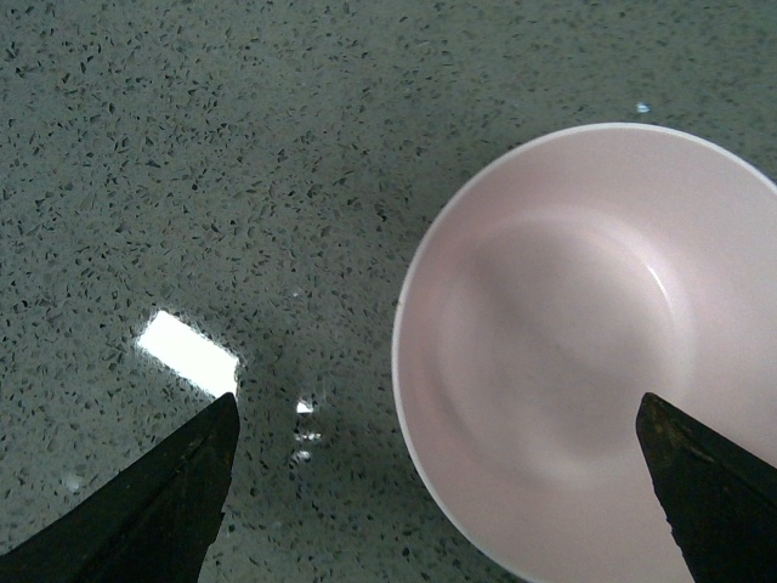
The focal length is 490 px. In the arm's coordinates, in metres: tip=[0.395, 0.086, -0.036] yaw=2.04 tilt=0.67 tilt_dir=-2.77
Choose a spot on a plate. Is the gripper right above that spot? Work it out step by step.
Plate: at (597, 272)
Where the gripper would land: (418, 401)
Error right in the picture ≈ 0.067 m
Error up in the picture ≈ 0.040 m
Picture right, in the arm's axes = (cos(yaw), sin(yaw)) = (cos(2.04), sin(2.04)) = (-0.452, 0.892)
Picture up, in the arm's axes = (-sin(yaw), cos(yaw)) = (-0.892, -0.452)
Move = error right * picture right + error up * picture up = 0.067 * (-0.452, 0.892) + 0.040 * (-0.892, -0.452) = (-0.066, 0.042) m
Target = tip + move = (0.395, 0.086) + (-0.066, 0.042) = (0.329, 0.128) m
Length of the move = sqrt((-0.066)^2 + 0.042^2) = 0.078 m
Lined up (within 0.02 m)? 0.078 >= 0.02, so no
